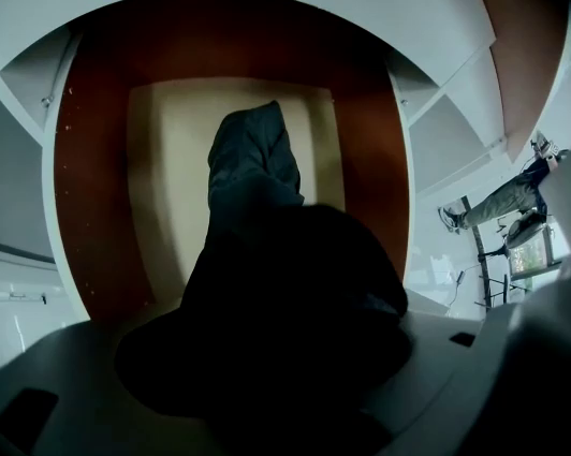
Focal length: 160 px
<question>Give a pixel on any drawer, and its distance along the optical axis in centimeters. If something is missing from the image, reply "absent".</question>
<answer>(164, 180), 14 centimetres</answer>
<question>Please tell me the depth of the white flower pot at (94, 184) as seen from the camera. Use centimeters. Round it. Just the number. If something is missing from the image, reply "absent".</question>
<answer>absent</answer>
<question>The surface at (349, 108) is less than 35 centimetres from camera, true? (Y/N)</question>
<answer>Y.</answer>
